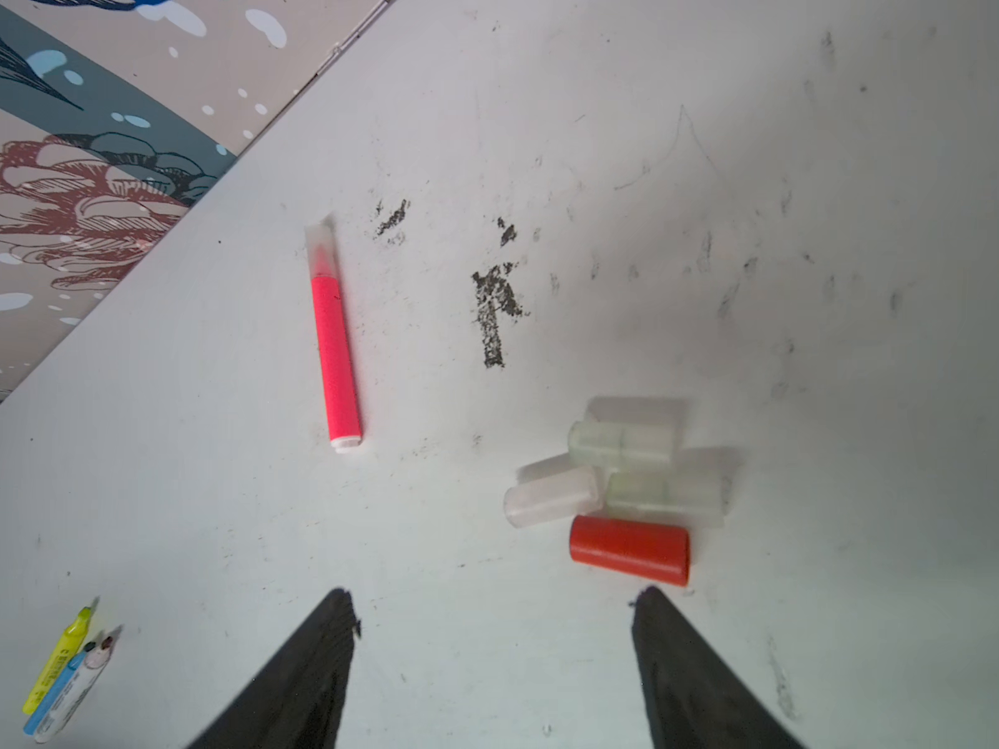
Prompt: If the red cap at (645,550) and the translucent pen cap at (320,240) were lined up directly in front of the lens without changing how far each is from it, which would stay fully visible, the translucent pen cap at (320,240) or the red cap at (645,550)?
Response: The red cap.

Prompt: Between the translucent pen cap at (320,240) and the image centre, which has the smaller pixel x-coordinate, the object or the centre?
Response: The object.

Prompt: Sweeping the red cap at (645,550) closer to the translucent pen cap at (320,240): fingers go on which side of the red cap at (645,550), right or left, in the camera view?
Response: Right.

Prompt: If the arm drove the camera straight at either of the red cap at (645,550) or the translucent pen cap at (320,240) at the same speed, which would leave more time to stop before impact?
Response: The translucent pen cap.

Prompt: If the image is read out row by row starting from the top, is the translucent pen cap at (320,240) reached after the red cap at (645,550)?
Response: No.

